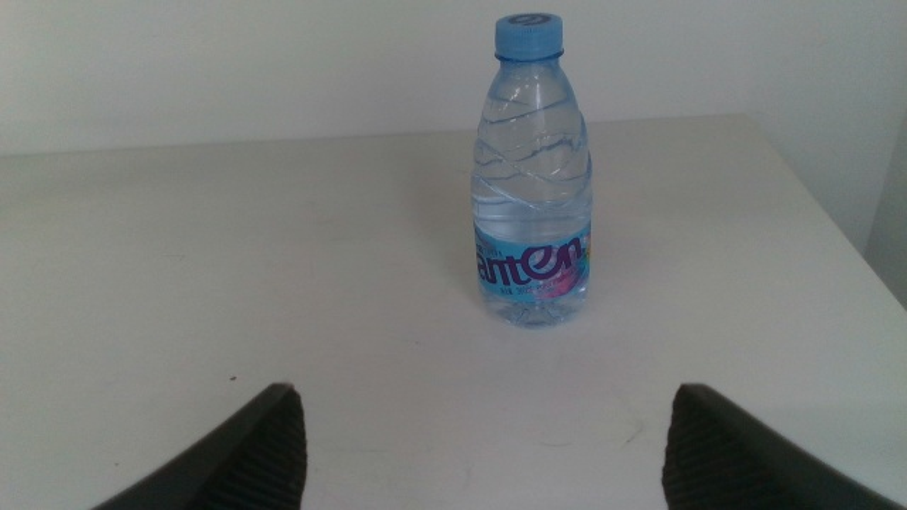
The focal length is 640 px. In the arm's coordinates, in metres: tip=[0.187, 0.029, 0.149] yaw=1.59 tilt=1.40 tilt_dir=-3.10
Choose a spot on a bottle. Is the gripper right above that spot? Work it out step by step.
Bottle: at (533, 160)
Where the gripper would land: below the picture
Error right in the picture ≈ 0.028 m
Error up in the picture ≈ 0.204 m
Picture right, in the arm's axes = (cos(yaw), sin(yaw)) = (cos(1.59), sin(1.59)) = (-0.019, 1.000)
Picture up, in the arm's axes = (-sin(yaw), cos(yaw)) = (-1.000, -0.019)
Move = error right × picture right + error up × picture up = 0.028 × (-0.019, 1.000) + 0.204 × (-1.000, -0.019) = (-0.205, 0.024) m
New position = tip + move = (0.187, 0.029) + (-0.205, 0.024) = (-0.018, 0.053) m
Distance to move = √((-0.205)² + 0.024²) = 0.206 m
Lined up (within 0.02 m)? 0.206 ≥ 0.02, so no
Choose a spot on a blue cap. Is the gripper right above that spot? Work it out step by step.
Blue cap: at (527, 33)
Where the gripper would land: below the picture
Error right in the picture ≈ 0.028 m
Error up in the picture ≈ 0.206 m
Picture right, in the arm's axes = (cos(yaw), sin(yaw)) = (cos(1.59), sin(1.59)) = (-0.019, 1.000)
Picture up, in the arm's axes = (-sin(yaw), cos(yaw)) = (-1.000, -0.019)
Move = error right × picture right + error up × picture up = 0.028 × (-0.019, 1.000) + 0.206 × (-1.000, -0.019) = (-0.207, 0.024) m
New position = tip + move = (0.187, 0.029) + (-0.207, 0.024) = (-0.020, 0.053) m
Distance to move = √((-0.207)² + 0.024²) = 0.208 m
Lined up (within 0.02 m)? 0.208 ≥ 0.02, so no
